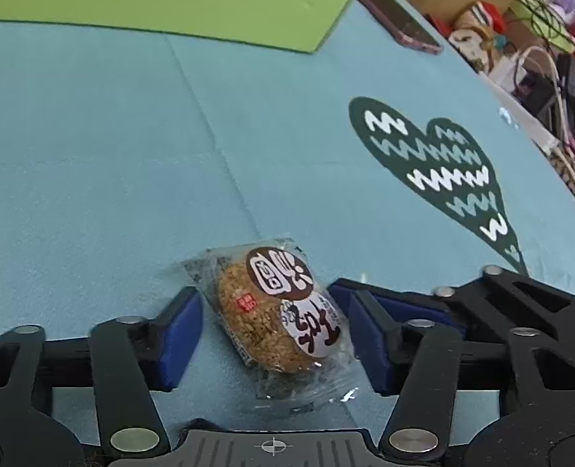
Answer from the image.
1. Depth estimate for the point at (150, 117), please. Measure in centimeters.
The depth is 21.8 cm.
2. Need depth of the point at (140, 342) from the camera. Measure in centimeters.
The depth is 10.2 cm.
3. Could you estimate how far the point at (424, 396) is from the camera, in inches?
Looks like 3.0 in.
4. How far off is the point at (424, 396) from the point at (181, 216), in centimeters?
About 13.9 cm apart.
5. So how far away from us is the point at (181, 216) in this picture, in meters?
Its depth is about 0.192 m.
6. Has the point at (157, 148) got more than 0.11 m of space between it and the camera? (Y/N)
Y
